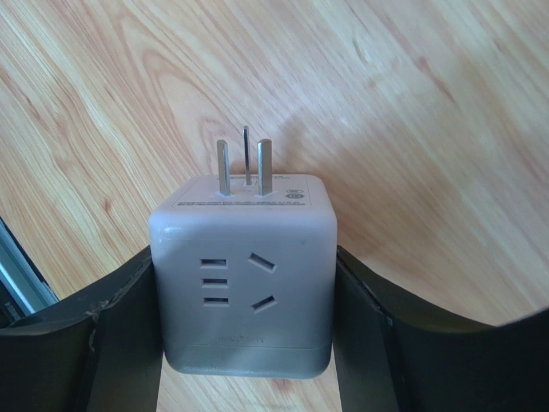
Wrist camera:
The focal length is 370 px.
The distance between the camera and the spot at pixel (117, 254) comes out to 209 millimeters.
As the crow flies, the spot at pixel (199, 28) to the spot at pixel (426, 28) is 90 millimeters.
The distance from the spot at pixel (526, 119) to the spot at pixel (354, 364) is 99 millimeters.
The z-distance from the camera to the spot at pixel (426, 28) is 128 millimeters.
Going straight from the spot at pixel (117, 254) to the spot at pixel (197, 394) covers 96 millimeters.
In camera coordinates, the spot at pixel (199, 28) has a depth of 156 millimeters.
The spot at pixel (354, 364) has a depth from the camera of 92 millimeters.
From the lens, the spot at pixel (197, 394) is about 217 millimeters away.
